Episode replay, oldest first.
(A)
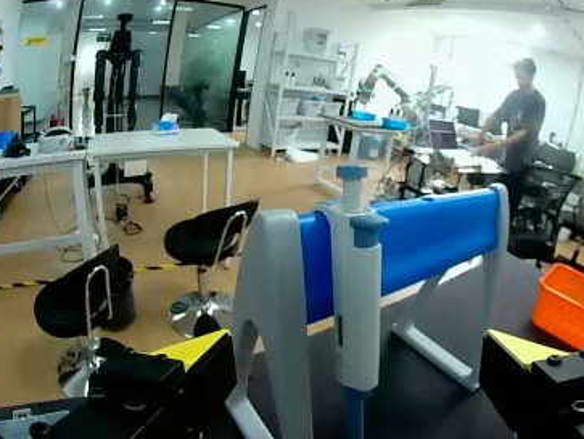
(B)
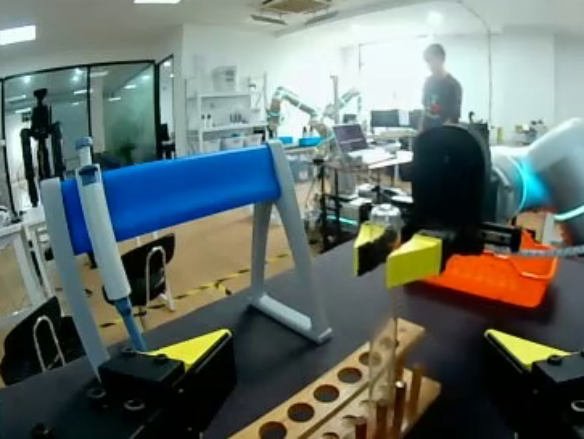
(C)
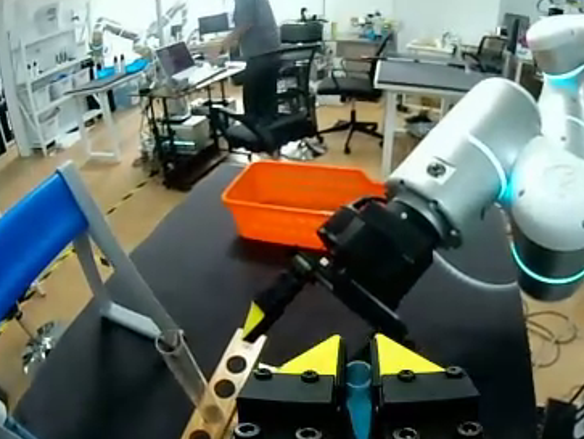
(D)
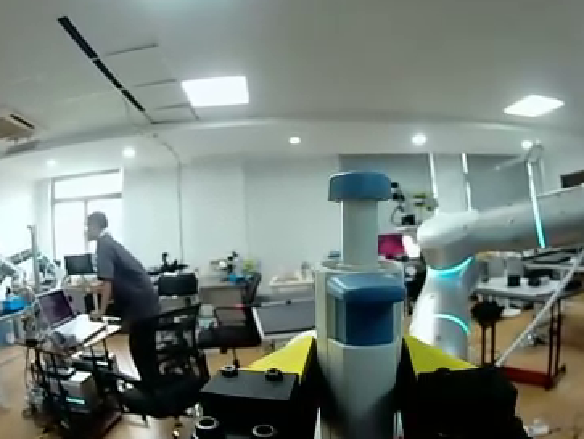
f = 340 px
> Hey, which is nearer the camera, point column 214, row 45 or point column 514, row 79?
Point column 214, row 45
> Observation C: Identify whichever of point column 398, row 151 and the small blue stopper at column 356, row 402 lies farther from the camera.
Point column 398, row 151
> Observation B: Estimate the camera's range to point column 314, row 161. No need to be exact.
2.4 m
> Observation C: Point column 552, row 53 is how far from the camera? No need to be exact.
0.4 m
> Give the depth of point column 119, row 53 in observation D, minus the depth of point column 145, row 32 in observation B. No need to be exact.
-2.2 m
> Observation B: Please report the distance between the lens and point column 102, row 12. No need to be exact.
3.1 m
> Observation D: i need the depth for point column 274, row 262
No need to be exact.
5.1 m
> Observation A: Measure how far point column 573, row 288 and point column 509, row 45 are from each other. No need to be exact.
5.5 m
